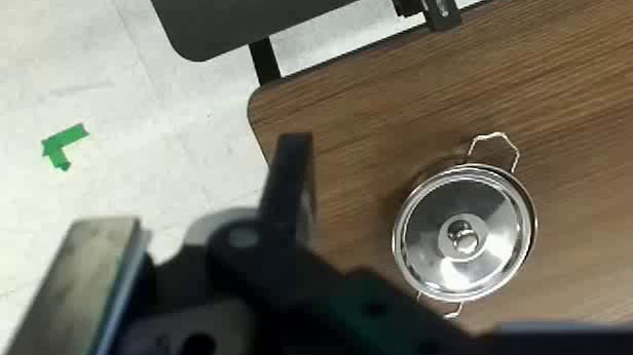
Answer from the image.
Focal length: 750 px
Could you tell me the width of the lid?
My estimate is 10.4 centimeters.
Depth to the lid, please.
Approximately 53.5 centimeters.
